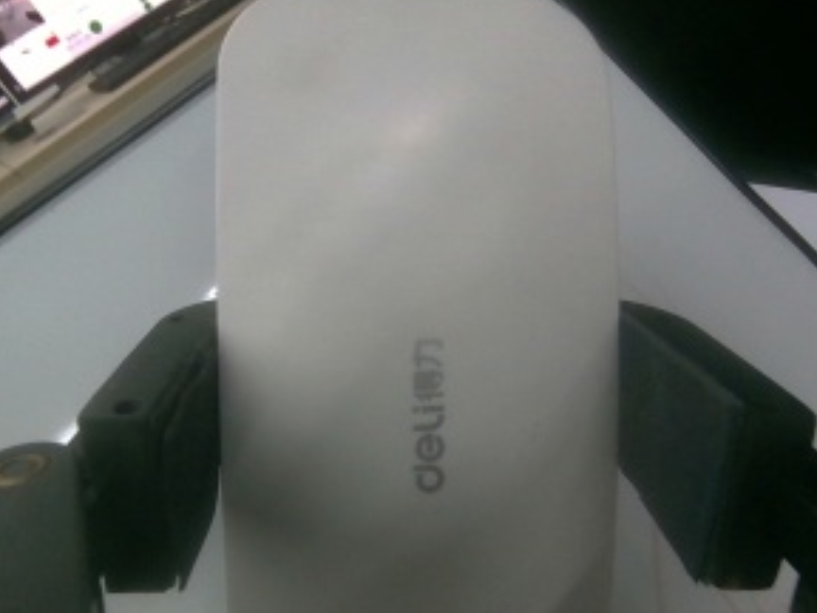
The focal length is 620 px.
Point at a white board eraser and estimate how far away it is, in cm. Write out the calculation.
Position in the image: (418, 200)
Endpoints: (219, 315), (617, 315)
Size in pixels = 617 - 219 = 398 px
True size ≈ 5.9 cm
Distance from the camera = focal length · true size / size in pixels = 620 · 5.9 / 398 = 9.2 cm
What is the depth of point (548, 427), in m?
0.09
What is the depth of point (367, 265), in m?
0.09
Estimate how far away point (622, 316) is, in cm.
9.3
